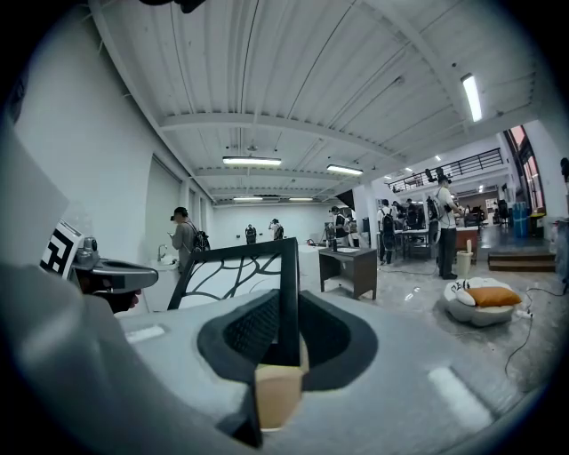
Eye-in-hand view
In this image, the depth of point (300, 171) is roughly 3950mm.
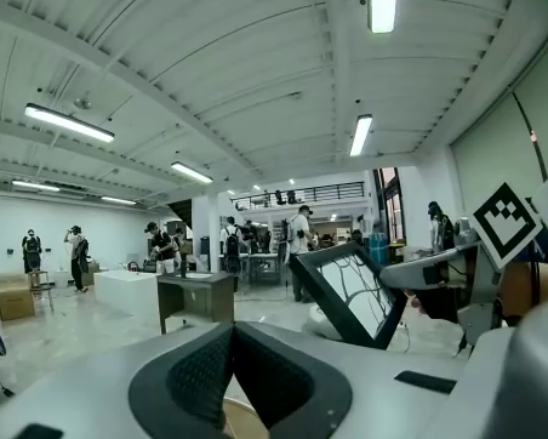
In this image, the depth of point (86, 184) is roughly 2925mm.
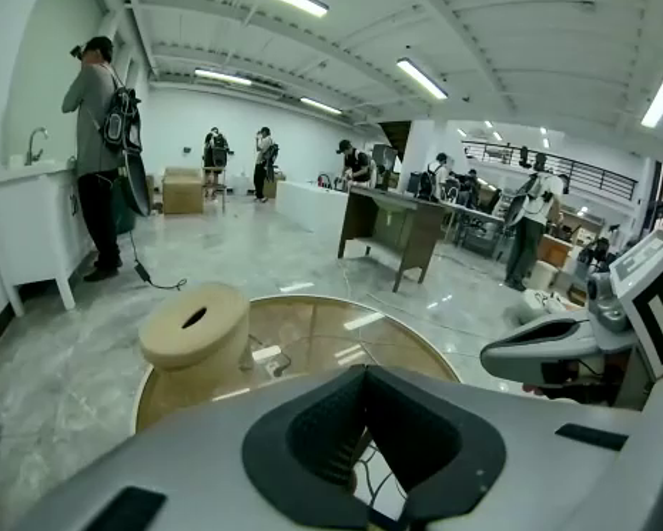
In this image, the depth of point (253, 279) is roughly 1591mm.
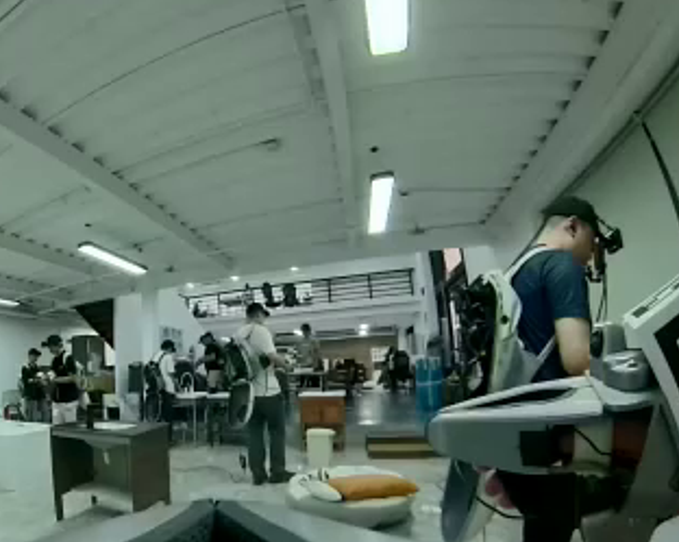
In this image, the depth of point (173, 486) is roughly 2384mm.
